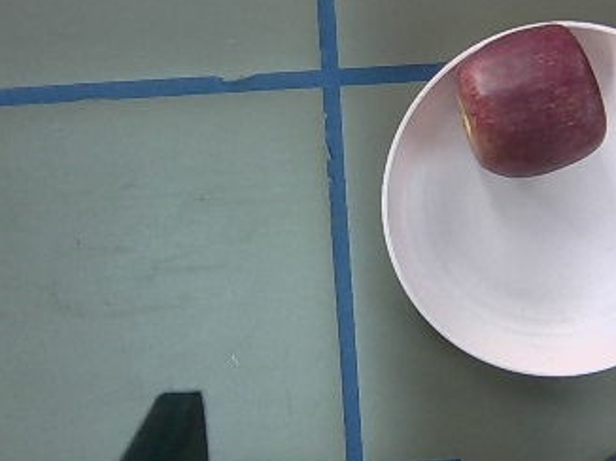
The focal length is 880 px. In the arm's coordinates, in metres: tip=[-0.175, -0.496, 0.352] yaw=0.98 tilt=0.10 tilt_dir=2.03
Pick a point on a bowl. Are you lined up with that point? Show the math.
Bowl: pixel (562, 273)
Where the gripper would land: (411, 198)
Gap right in the picture ≈ 0.087 m
Gap up in the picture ≈ -0.047 m
Picture right, in the arm's axes = (cos(yaw), sin(yaw)) = (cos(0.98), sin(0.98)) = (0.557, 0.830)
Picture up, in the arm's axes = (-sin(yaw), cos(yaw)) = (-0.830, 0.557)
Move = gap right × picture right + gap up × picture up = 0.087 × (0.557, 0.830) + (-0.047) × (-0.830, 0.557) = (0.087, 0.046) m
Target = tip + move = (-0.175, -0.496) + (0.087, 0.046) = (-0.088, -0.450) m
Length of the move = √(0.087² + 0.046²) = 0.098 m
Lined up (within 0.02 m)? 0.098 ≥ 0.02, so no
